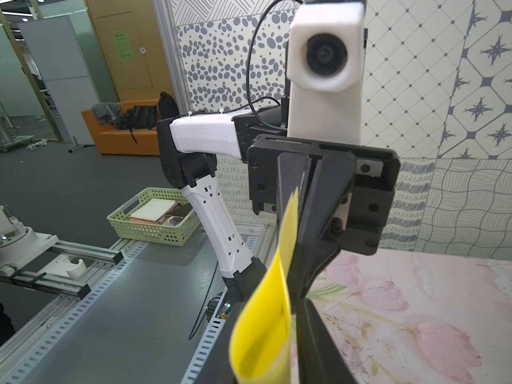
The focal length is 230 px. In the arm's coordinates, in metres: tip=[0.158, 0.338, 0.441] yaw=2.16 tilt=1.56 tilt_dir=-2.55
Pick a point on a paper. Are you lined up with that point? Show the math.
Paper: pixel (269, 318)
Where the gripper would land, going straight down: below the picture
Gap right in the picture ≈ 0.000 m
Gap up in the picture ≈ -0.019 m (measured in the arm's xy plane; from this camera angle, the point appears above the landing spot)
Picture right, in the arm's axes = (cos(yaw), sin(yaw)) = (cos(2.16), sin(2.16)) = (-0.556, 0.831)
Picture up, in the arm's axes = (-sin(yaw), cos(yaw)) = (-0.831, -0.556)
Move = gap right * picture right + gap up * picture up = 0.000 * (-0.556, 0.831) + (-0.019) * (-0.831, -0.556) = (0.016, 0.011) m
Goal = tip + move = (0.158, 0.338) + (0.016, 0.011) = (0.174, 0.349) m
Distance to move = sqrt(0.016^2 + 0.011^2) = 0.019 m
Lined up (within 0.02 m)? 0.019 < 0.02, so yes
